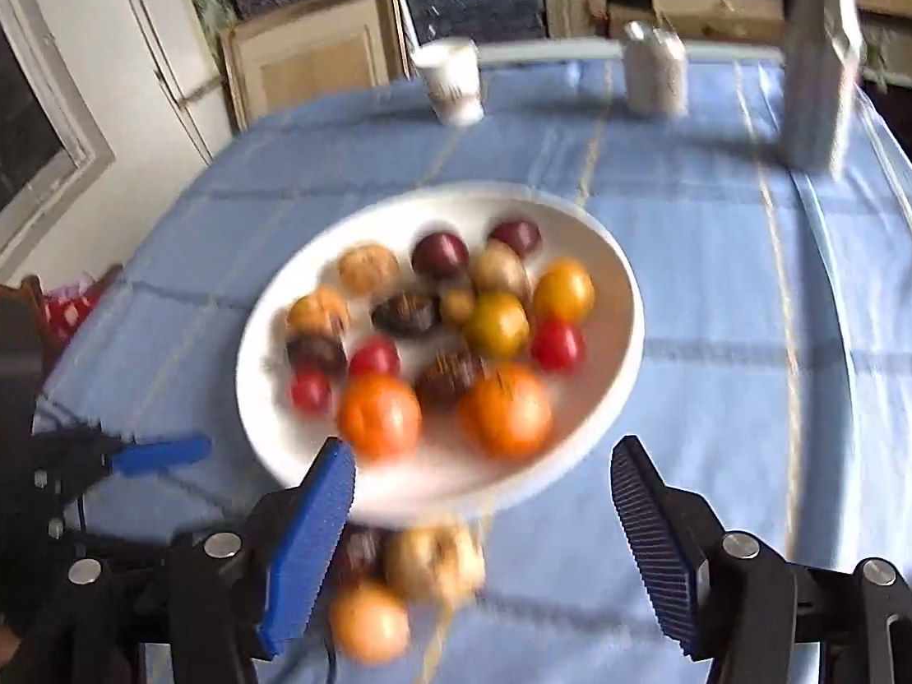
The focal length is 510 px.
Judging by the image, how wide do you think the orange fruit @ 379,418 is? I'd say 4.3 centimetres.
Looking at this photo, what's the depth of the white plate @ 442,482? 25.5 centimetres, roughly.
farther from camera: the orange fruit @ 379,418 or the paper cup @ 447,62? The paper cup is the more distant one.
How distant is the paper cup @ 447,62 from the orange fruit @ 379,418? 40.8 centimetres
